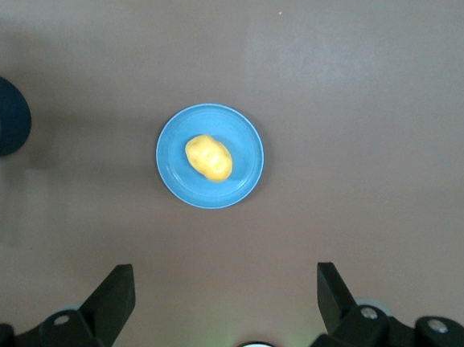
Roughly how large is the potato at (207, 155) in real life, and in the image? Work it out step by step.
Physical span ≈ 9.1 cm
Edge pixels: (191, 139), (228, 176)
Span in pixels = √((228 − 191)² + (176 − 139)²) = 52 px
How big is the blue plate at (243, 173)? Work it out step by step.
Physical span ≈ 19.7 cm
Edge pixels: (156, 156), (264, 156)
Span in pixels = 264 − 156 = 108 px
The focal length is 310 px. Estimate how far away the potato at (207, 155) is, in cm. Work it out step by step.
Distance from the camera = focal length × physical span / span in pixels = 310 × 9.1 / 52 = 54.2 cm
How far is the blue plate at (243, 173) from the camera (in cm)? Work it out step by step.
Distance from the camera = focal length × physical span / span in pixels = 310 × 19.7 / 108 = 56.5 cm
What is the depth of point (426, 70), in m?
0.543
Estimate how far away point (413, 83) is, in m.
0.549
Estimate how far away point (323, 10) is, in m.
0.527
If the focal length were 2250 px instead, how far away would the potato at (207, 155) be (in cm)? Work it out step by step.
Distance from the camera = focal length × physical span / span in pixels = 2250 × 9.1 / 52 = 393.8 cm
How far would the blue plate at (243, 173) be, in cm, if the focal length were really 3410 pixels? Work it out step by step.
Distance from the camera = focal length × physical span / span in pixels = 3410 × 19.7 / 108 = 622.0 cm
